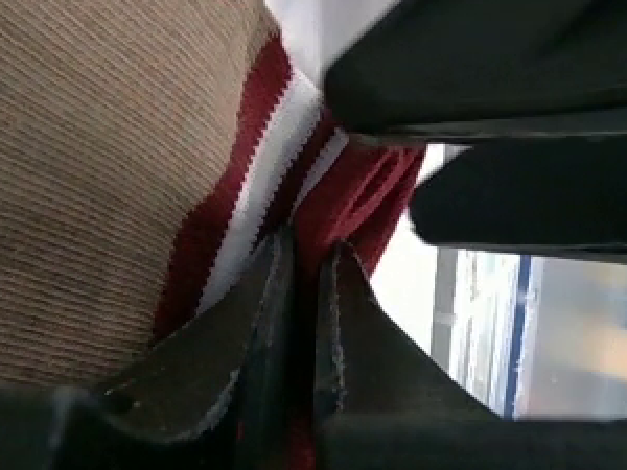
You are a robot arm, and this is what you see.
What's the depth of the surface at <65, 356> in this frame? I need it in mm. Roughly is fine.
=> 114 mm
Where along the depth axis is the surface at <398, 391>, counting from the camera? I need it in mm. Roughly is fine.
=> 82 mm
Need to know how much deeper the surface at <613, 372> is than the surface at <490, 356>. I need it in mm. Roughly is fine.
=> 322 mm
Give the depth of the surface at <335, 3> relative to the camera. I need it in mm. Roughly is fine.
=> 161 mm
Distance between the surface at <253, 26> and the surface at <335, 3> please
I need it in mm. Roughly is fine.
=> 29 mm
